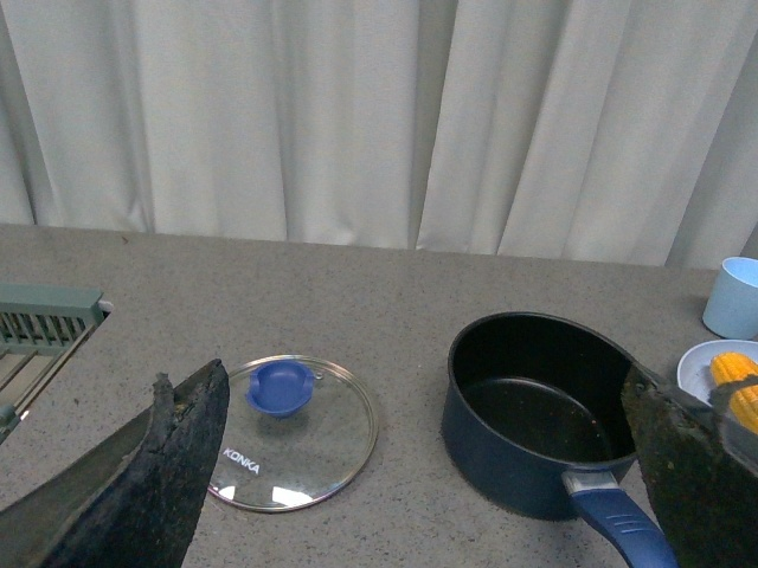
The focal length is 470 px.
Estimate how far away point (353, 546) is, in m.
0.344
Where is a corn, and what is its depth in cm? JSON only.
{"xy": [730, 367], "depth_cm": 48.0}
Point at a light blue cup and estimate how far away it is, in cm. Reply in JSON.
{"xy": [730, 316], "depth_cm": 57.2}
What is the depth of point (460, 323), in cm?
57.6
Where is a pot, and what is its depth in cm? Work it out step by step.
Position in the image: (535, 428)
Edges: (535, 517), (614, 345)
Span in the image = √((614 - 535)² + (517 - 345)²) = 189 px
Real span ≈ 16.2 cm
Distance = focal length · real span / span in the image = 470 · 16.2 / 189 = 40.3 cm
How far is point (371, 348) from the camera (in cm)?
52.9
